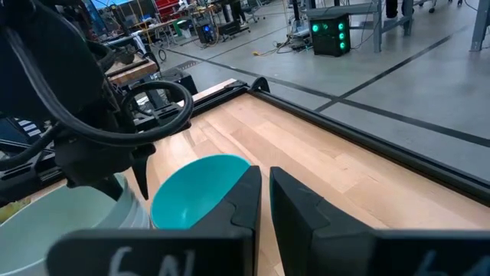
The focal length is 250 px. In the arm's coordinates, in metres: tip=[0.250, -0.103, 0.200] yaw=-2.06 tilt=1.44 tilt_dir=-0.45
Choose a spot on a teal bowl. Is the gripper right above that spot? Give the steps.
Teal bowl: at (194, 188)
Where the gripper would land: below the image
Gap right in the image ≈ -0.137 m
Gap up in the image ≈ 0.211 m
Image right, in the arm's axes = (cos(yaw), sin(yaw)) = (cos(-2.06), sin(-2.06)) = (-0.470, -0.883)
Image up, in the arm's axes = (-sin(yaw), cos(yaw)) = (0.883, -0.470)
Move = gap right · image right + gap up · image up = -0.137 · (-0.470, -0.883) + 0.211 · (0.883, -0.470) = (0.251, 0.022) m
Goal = tip + move = (0.250, -0.103) + (0.251, 0.022) = (0.501, -0.081) m
Distance to move = √(0.251² + 0.022²) = 0.252 m
Lined up (within 0.02 m)? 0.252 ≥ 0.02, so no
